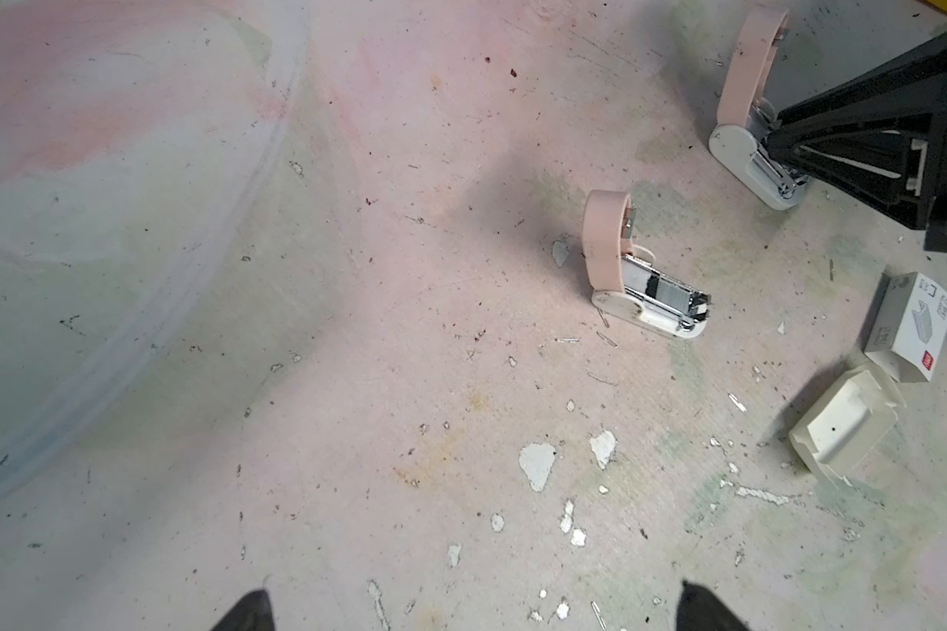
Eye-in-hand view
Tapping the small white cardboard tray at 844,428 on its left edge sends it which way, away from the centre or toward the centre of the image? away from the centre
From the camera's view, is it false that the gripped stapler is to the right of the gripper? no
